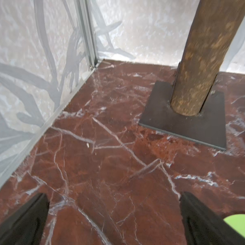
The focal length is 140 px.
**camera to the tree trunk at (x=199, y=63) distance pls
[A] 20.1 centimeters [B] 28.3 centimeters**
[A]

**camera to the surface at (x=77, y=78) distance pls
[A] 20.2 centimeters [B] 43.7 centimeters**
[B]

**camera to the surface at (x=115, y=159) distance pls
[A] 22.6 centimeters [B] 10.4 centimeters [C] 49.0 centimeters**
[A]

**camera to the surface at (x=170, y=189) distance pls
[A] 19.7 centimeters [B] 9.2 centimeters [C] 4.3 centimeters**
[A]

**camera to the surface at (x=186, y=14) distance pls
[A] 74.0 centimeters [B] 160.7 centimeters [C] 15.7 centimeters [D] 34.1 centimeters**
[D]

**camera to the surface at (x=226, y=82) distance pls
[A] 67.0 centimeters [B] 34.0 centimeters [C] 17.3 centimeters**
[B]

